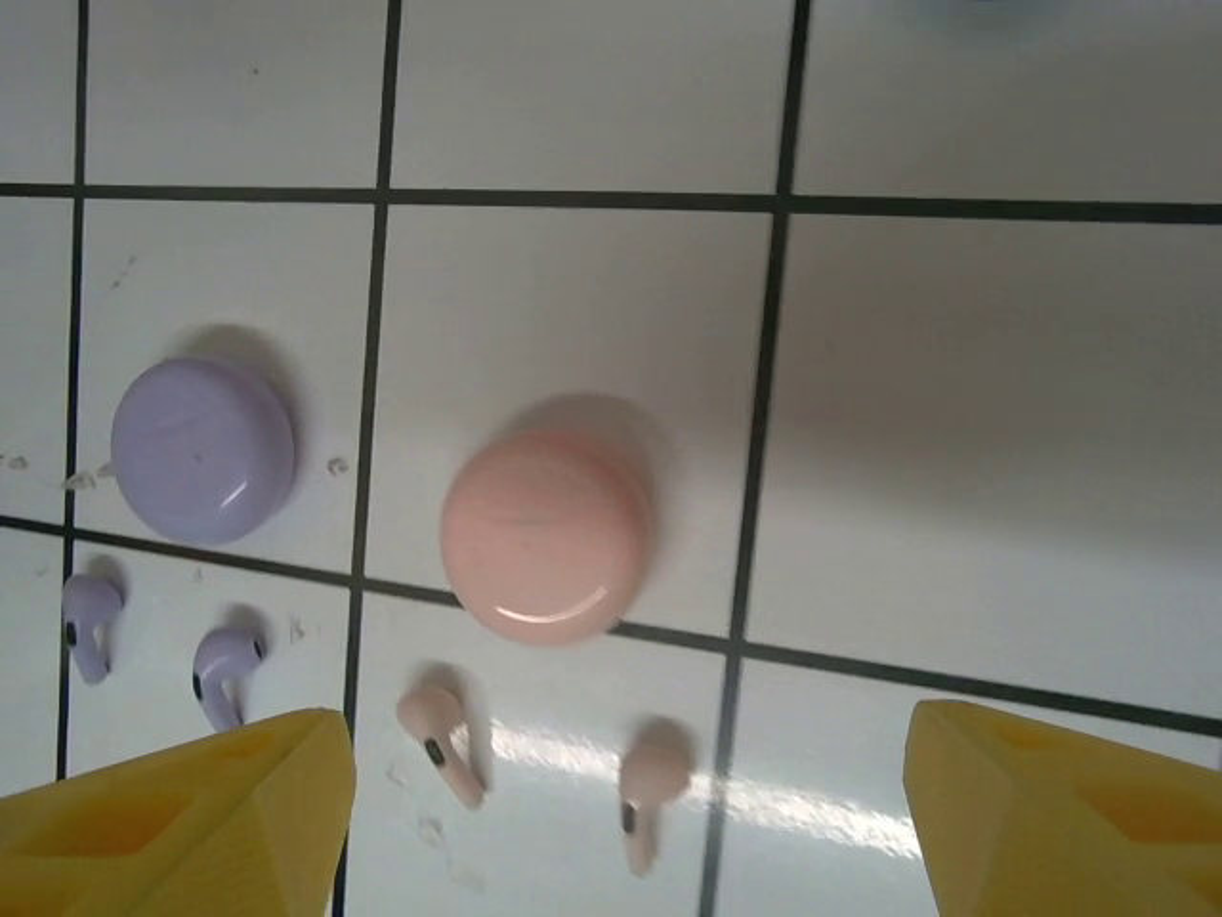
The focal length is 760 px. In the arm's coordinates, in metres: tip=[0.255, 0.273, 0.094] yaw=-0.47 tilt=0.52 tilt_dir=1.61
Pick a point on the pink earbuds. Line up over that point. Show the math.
Pink earbuds: pixel (443, 734)
Where the gripper would land: (723, 610)
Gap right in the image ≈ -0.069 m
Gap up in the image ≈ -0.033 m
Image right, in the arm's axes = (cos(yaw), sin(yaw)) = (cos(-0.47), sin(-0.47)) = (0.892, -0.453)
Image up, in the arm's axes = (-sin(yaw), cos(yaw)) = (0.453, 0.892)
Move = gap right × image right + gap up × image up = -0.069 × (0.892, -0.453) + (-0.033) × (0.453, 0.892) = (-0.076, 0.002) m
Target = tip + move = (0.255, 0.273) + (-0.076, 0.002) = (0.179, 0.275) m
Length of the move = √((-0.076)² + 0.002²) = 0.076 m
Lined up to begin with (within 0.02 m)? 0.076 ≥ 0.02, so no
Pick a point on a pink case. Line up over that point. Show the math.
Pink case: pixel (548, 533)
Where the gripper would land: (723, 610)
Gap right in the image ≈ -0.035 m
Gap up in the image ≈ 0.019 m
Image right, in the arm's axes = (cos(yaw), sin(yaw)) = (cos(-0.47), sin(-0.47)) = (0.892, -0.453)
Image up, in the arm's axes = (-sin(yaw), cos(yaw)) = (0.453, 0.892)
Move = gap right × image right + gap up × image up = -0.035 × (0.892, -0.453) + 0.019 × (0.453, 0.892) = (-0.023, 0.033) m
Target = tip + move = (0.255, 0.273) + (-0.023, 0.033) = (0.232, 0.306) m
Length of the move = √((-0.023)² + 0.033²) = 0.040 m
Lined up to begin with (within 0.02 m)? 0.040 ≥ 0.02, so no
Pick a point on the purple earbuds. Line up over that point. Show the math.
Purple earbuds: pixel (94, 619)
Where the gripper would land: (723, 610)
Gap right in the image ≈ -0.179 m
Gap up in the image ≈ -0.008 m
Image right, in the arm's axes = (cos(yaw), sin(yaw)) = (cos(-0.47), sin(-0.47)) = (0.892, -0.453)
Image up, in the arm's axes = (-sin(yaw), cos(yaw)) = (0.453, 0.892)
Move = gap right × image right + gap up × image up = -0.179 × (0.892, -0.453) + (-0.008) × (0.453, 0.892) = (-0.163, 0.074) m
Target = tip + move = (0.255, 0.273) + (-0.163, 0.074) = (0.092, 0.347) m
Length of the move = √((-0.163)² + 0.074²) = 0.179 m
Lined up to begin with (within 0.02 m)? 0.179 ≥ 0.02, so no
